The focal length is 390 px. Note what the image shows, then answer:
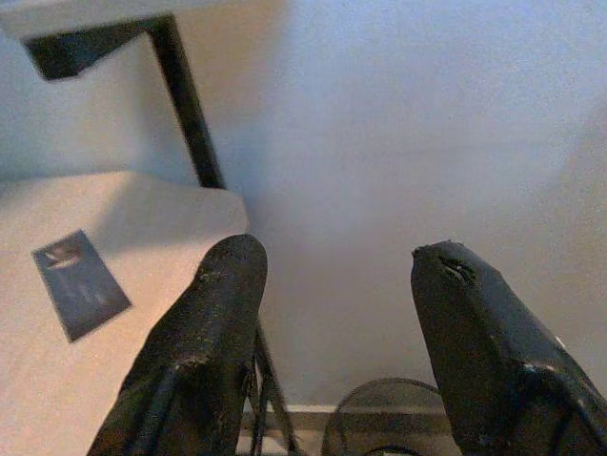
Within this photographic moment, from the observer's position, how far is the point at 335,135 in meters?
0.445

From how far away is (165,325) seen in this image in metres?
0.067

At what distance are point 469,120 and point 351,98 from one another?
0.131 metres

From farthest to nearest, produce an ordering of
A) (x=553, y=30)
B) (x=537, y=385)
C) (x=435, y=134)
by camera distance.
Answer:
(x=435, y=134), (x=553, y=30), (x=537, y=385)

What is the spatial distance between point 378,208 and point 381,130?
4.25 inches

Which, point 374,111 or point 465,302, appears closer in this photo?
point 465,302

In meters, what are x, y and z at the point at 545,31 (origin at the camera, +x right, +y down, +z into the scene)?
(0.227, -0.185, 0.361)

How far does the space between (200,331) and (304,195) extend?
17.27 inches

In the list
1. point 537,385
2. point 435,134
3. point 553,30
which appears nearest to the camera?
point 537,385

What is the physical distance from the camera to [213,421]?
65 millimetres

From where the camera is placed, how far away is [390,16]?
0.364 metres

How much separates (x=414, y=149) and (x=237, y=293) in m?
0.410

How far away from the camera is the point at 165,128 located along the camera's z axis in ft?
1.440

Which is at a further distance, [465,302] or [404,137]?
[404,137]

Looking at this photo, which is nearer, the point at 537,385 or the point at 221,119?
the point at 537,385

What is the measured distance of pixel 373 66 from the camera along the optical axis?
0.393 m

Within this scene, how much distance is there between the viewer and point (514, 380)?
0.194 feet

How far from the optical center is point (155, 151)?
458 mm

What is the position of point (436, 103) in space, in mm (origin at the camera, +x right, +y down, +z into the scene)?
(142, -132, 411)

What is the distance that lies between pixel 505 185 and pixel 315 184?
0.229 meters

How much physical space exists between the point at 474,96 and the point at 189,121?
0.989 feet

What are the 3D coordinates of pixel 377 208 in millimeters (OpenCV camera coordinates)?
(96, -24, 503)

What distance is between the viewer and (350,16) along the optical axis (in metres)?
0.367
